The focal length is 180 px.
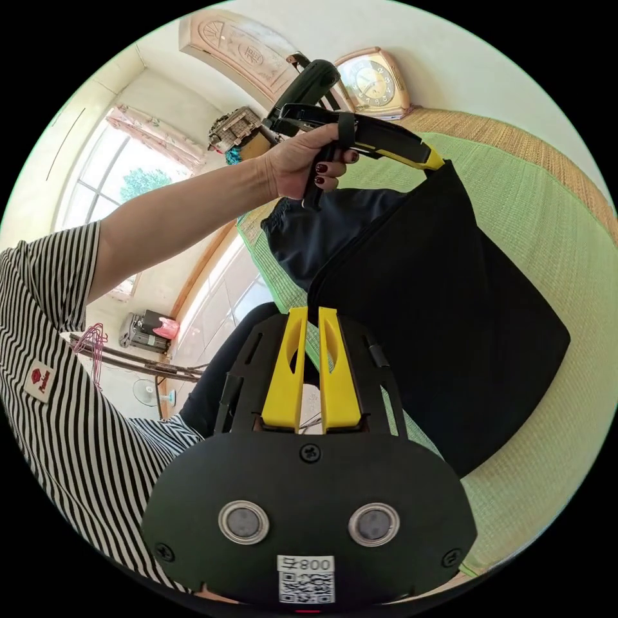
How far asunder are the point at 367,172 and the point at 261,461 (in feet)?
2.048

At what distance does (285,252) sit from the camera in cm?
45.9

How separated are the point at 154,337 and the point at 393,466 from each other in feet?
13.382

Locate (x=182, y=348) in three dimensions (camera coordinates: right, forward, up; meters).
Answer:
(-2.029, 2.351, -0.526)

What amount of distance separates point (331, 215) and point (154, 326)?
3.685 metres

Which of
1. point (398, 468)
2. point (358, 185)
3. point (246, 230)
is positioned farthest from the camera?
point (246, 230)

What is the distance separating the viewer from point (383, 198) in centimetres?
33.0

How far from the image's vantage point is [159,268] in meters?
2.462

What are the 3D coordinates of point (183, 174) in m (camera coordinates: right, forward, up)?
(-1.937, 1.797, 2.072)

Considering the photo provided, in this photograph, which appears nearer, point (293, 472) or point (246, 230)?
point (293, 472)

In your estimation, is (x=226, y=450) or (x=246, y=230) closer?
(x=226, y=450)

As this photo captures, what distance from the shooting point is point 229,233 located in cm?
260.5

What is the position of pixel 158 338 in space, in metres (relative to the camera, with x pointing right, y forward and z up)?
(-2.998, 2.738, -0.460)

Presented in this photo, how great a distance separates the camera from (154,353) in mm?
2760

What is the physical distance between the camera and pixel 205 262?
279.7 cm

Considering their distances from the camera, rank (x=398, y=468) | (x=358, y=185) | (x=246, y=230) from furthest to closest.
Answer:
(x=246, y=230) → (x=358, y=185) → (x=398, y=468)

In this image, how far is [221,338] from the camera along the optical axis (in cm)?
168.9

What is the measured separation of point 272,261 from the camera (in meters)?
0.490

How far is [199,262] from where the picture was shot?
276.4 cm

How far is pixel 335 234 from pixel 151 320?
3.752 meters

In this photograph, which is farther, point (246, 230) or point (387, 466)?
point (246, 230)

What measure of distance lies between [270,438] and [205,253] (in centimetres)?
342.3

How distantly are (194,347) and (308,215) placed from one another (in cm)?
238.3
